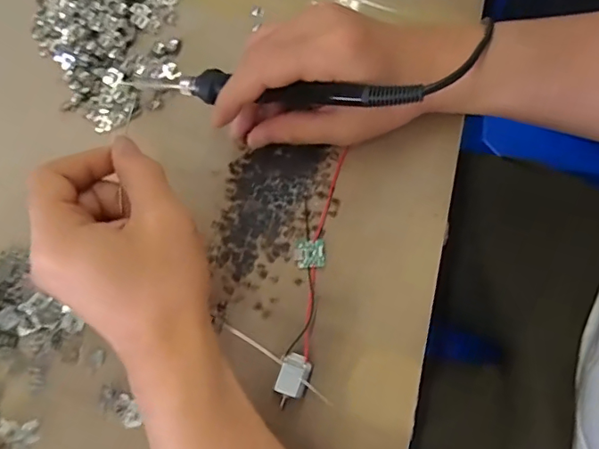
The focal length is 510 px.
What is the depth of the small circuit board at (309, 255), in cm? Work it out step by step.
Endpoints: (293, 253), (325, 253)
True span ≈ 2.1 cm
Apparent span = 325 - 293 = 32 px
Distance from the camera = focal length * true span / apparent span = 510 * 2.1 / 32 = 33.5 cm
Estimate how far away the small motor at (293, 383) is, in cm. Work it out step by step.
Endpoints: (299, 354), (281, 408)
True span ≈ 3.4 cm
Apparent span = sqrt((299 - 281)^2 + (408 - 354)^2) = 57 px
Distance from the camera = focal length * true span / apparent span = 510 * 3.4 / 57 = 30.4 cm
